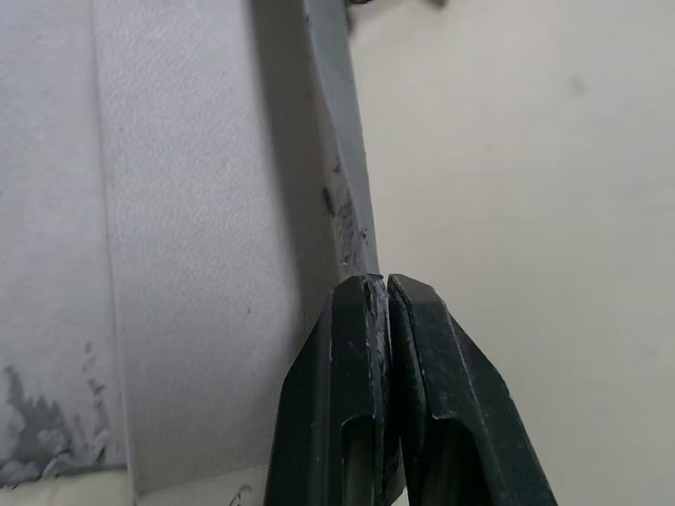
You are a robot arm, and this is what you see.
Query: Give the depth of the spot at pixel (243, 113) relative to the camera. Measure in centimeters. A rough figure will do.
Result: approximately 11 cm
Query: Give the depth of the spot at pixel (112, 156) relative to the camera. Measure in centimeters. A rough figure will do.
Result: approximately 11 cm
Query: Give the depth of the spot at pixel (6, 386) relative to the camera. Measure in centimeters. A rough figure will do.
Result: approximately 10 cm
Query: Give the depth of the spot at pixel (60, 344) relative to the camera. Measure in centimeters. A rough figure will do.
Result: approximately 10 cm
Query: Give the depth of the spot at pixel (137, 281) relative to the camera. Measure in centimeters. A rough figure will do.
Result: approximately 10 cm
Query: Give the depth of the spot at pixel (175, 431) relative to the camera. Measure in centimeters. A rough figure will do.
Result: approximately 9 cm
